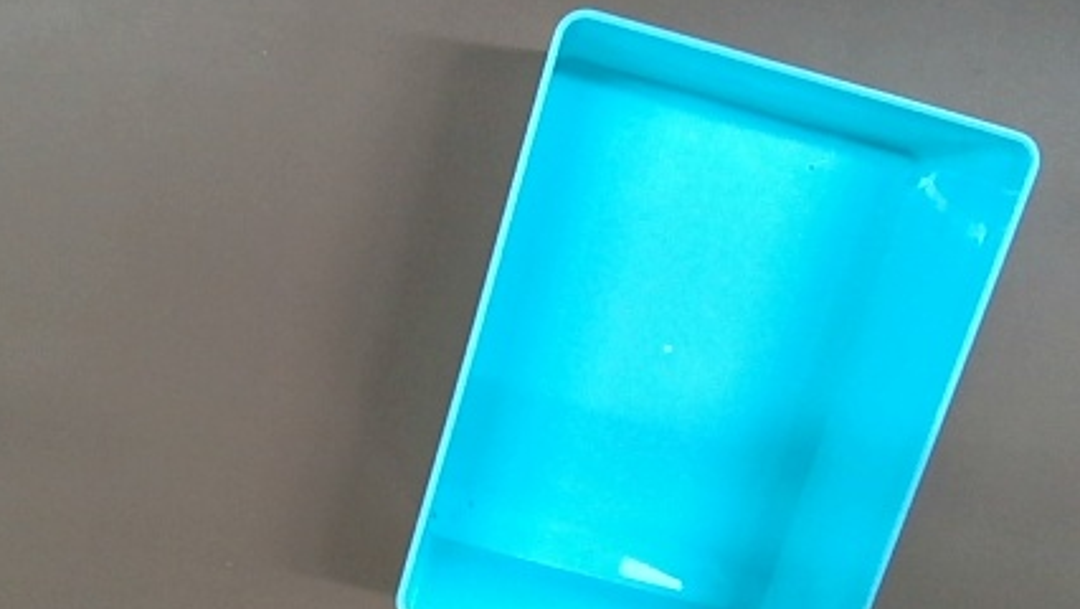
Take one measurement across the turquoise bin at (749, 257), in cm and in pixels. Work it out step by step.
Actual size ≈ 25.2 cm
Edge pixels: (476, 310), (933, 438)
Apparent size = √((933 − 476)² + (438 − 310)²) = 475 px
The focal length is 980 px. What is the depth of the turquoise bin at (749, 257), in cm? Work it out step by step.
Depth = focal length × actual size ÷ apparent size = 980 × 25.2 ÷ 475 = 52.0 cm
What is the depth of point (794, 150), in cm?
56.2
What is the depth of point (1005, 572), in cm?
61.2
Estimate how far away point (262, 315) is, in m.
0.585
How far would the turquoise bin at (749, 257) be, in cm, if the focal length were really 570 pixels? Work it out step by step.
Depth = focal length × actual size ÷ apparent size = 570 × 25.2 ÷ 475 = 30.2 cm
